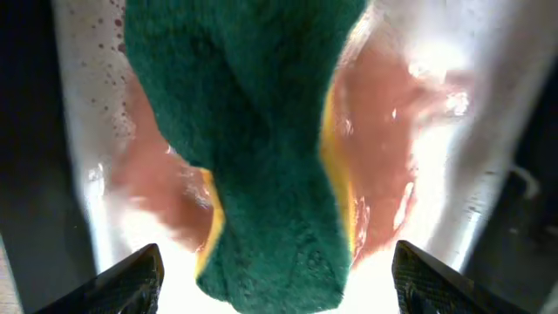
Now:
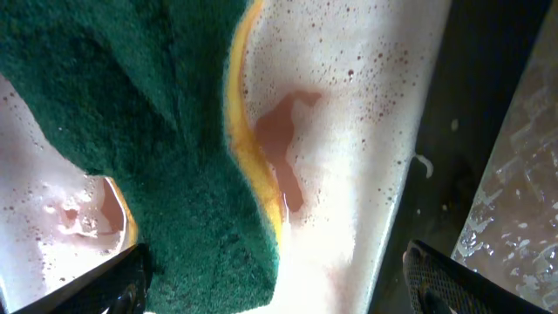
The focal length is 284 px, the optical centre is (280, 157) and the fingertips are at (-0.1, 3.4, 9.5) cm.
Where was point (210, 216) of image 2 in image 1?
[291, 215]
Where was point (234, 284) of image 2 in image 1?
[308, 285]
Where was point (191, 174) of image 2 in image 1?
[279, 173]
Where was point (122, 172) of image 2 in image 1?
[222, 165]
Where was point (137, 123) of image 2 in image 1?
[238, 119]
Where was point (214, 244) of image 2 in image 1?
[292, 243]
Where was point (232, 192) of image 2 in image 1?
[315, 195]
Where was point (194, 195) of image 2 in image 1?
[280, 194]
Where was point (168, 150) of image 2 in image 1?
[262, 147]
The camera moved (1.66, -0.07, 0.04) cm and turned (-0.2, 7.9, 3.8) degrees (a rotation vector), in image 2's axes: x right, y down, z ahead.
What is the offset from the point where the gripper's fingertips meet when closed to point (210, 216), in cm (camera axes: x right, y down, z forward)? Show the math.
In image 1: (291, 215)
Lens distortion: small
Corrected for the turn = (291, 215) rotated by (0.2, -7.9, -3.8) degrees = (256, 215)
Parallax in x = 256 - 210 = 46 px
Pixels from centre = 256 - 280 = -24 px
Depth = (focal length × move right - pixels from centre × move ahead) / parallax = (284 × 1.66 - (-24) × 0.04) / 46 = (471.44 - (-0.96)) / 46 = 472.4 / 46 = 10.3 cm
Right of the camera = (x - centre x) × depth / focal length = (210 - 280) × 10.3 / 284 = -2.5 cm
Down from the camera = (y - centre y) × depth / focal length = (216 - 157) × 10.3 / 284 = 2.1 cm
Offset = (right, down, depth) - fingertips = (-2.5, 2.1, 10.3) - (-0.1, 3.4, 9.5) = (-2.4, -1.3, 0.8) cm
Between the fingers? maybe
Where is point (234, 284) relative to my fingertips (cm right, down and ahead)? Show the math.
In image 1: (308, 285)
Lens distortion: small
Corrected for the turn = (308, 285) rotated by (0.2, -7.9, -3.8) degrees = (277, 282)
Parallax in x = 277 - 234 = 43 px
Pixels from centre = 277 - 280 = -3 px
Depth = (focal length × move right - pixels from centre × move ahead) / parallax = (284 × 1.66 - (-3) × 0.04) / 43 = (471.44 - (-0.12)) / 43 = 471.56 / 43 = 11.0 cm
Right of the camera = (x - centre x) × depth / focal length = (234 - 280) × 11.0 / 284 = -1.8 cm
Down from the camera = (y - centre y) × depth / focal length = (284 - 157) × 11.0 / 284 = 4.9 cm
Offset = (right, down, depth) - fingertips = (-1.8, 4.9, 11.0) - (-0.1, 3.4, 9.5) = (-1.7, 1.5, 1.5) cm
Between the fingers? no
